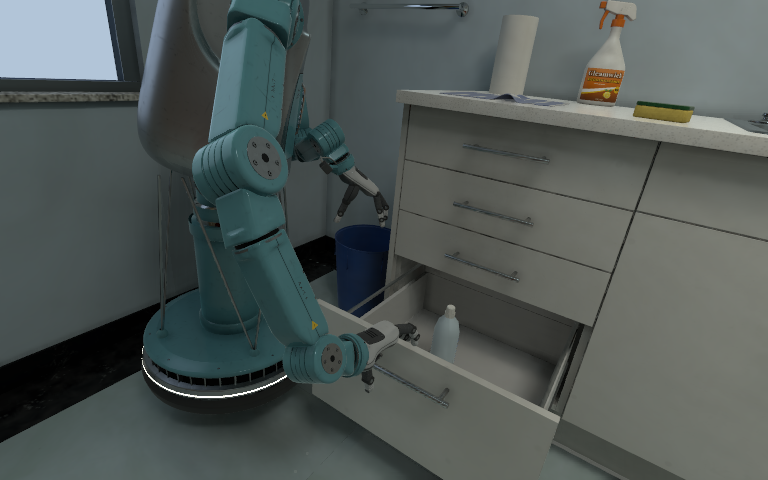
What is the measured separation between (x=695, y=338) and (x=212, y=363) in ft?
3.52

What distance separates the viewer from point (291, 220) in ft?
6.37

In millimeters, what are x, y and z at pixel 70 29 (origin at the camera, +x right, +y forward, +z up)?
(-864, 1100, 580)

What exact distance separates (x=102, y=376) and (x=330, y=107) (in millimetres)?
1408

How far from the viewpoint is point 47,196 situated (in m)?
1.11

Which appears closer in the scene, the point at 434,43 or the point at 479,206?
the point at 479,206

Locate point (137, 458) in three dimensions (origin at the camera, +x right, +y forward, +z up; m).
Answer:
(-0.624, 1.010, -0.553)

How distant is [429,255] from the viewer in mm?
1143

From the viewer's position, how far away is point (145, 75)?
0.72m

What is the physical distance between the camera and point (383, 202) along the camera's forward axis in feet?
3.35

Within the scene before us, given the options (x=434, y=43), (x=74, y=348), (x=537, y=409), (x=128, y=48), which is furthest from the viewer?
(x=434, y=43)

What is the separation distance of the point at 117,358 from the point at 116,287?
0.23 m

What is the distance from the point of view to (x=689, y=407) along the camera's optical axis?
87.1 centimetres

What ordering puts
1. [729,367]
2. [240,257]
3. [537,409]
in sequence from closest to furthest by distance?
[240,257], [537,409], [729,367]

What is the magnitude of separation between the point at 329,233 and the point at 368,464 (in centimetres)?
131.2

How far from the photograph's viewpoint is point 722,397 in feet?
2.72

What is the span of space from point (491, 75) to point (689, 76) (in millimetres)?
594

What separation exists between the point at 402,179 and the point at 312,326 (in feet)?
2.22

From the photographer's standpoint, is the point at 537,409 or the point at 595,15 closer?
the point at 537,409

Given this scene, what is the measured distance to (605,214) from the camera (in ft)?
2.81

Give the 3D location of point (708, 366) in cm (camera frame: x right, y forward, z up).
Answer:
(67.4, 82.9, -26.3)

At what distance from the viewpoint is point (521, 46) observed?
124.3 cm

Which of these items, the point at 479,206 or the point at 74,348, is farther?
the point at 74,348
